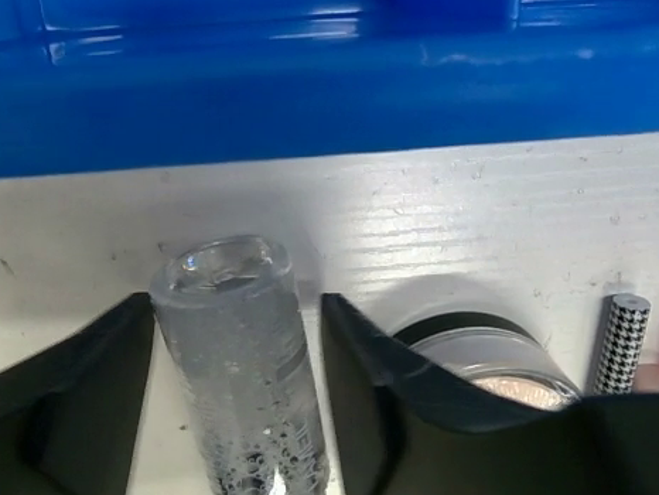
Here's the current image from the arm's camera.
[INFO] depth reading for the blue tray at [224, 109] (millimetres): 54
